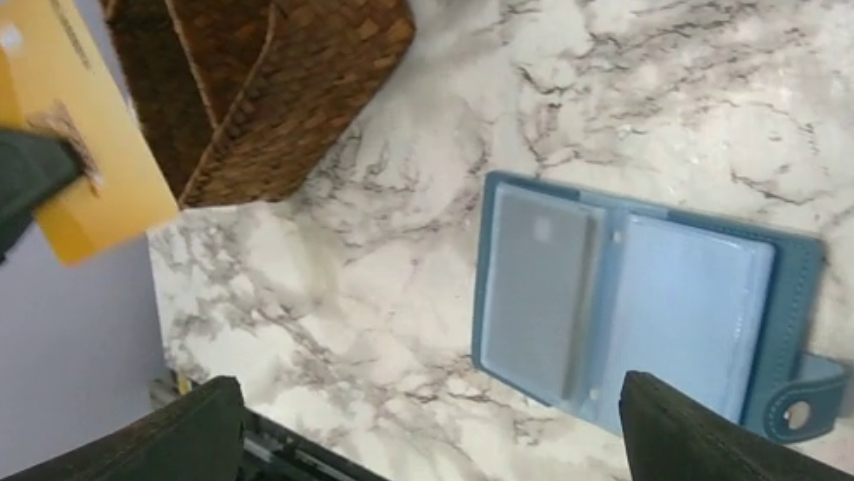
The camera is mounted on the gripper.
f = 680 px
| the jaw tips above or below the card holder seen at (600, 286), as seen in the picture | below |
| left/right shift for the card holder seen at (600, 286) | 67 millimeters to the right |
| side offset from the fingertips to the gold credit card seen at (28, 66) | 136 millimeters to the left |
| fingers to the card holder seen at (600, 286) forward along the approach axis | 108 millimeters |
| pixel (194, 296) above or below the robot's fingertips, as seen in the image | above |
